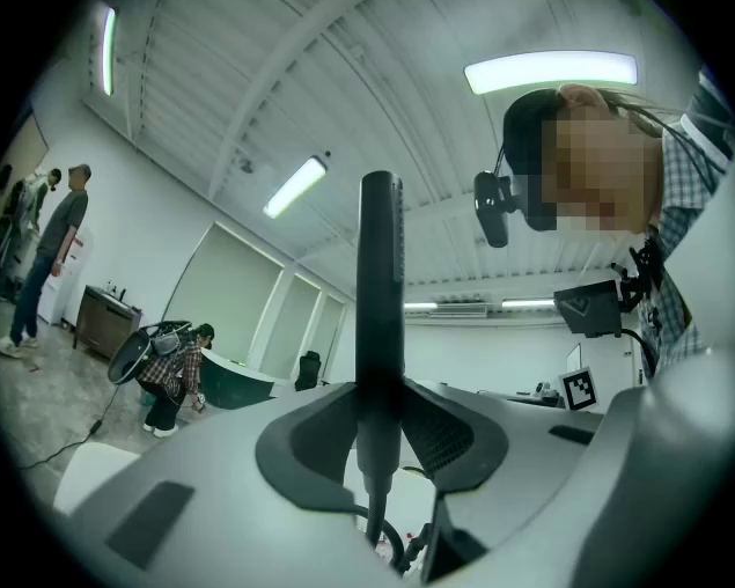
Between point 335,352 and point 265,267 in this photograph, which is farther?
point 335,352

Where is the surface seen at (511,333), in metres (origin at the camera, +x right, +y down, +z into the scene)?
(3.248, 0.919, 3.240)

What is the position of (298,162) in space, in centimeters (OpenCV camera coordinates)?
(-79.1, -148.5, 162.2)

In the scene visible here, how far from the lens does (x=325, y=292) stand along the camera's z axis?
4.14 metres

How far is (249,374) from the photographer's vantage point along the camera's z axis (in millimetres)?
2177

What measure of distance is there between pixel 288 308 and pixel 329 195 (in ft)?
7.86

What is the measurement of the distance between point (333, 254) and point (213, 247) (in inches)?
85.22

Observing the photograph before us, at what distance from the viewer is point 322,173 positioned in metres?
1.38

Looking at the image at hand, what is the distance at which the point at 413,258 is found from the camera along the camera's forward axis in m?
2.80

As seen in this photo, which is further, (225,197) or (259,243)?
(259,243)

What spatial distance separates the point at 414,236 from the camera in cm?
235.7

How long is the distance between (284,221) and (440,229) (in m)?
2.43

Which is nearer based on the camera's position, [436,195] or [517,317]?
[436,195]

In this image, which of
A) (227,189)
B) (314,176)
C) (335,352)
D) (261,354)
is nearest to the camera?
(314,176)

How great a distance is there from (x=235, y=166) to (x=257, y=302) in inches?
90.29

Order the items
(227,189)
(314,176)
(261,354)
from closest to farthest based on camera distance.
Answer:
(314,176) → (227,189) → (261,354)

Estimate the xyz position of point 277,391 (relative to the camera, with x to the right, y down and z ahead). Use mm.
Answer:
(-1758, 1907, 2933)

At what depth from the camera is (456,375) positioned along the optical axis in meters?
3.62

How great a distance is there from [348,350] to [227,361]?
279.6 centimetres

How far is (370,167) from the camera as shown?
1583 mm

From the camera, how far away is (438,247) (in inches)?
94.82

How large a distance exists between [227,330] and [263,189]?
7.724 feet

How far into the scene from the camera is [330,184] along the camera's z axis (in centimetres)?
187.5
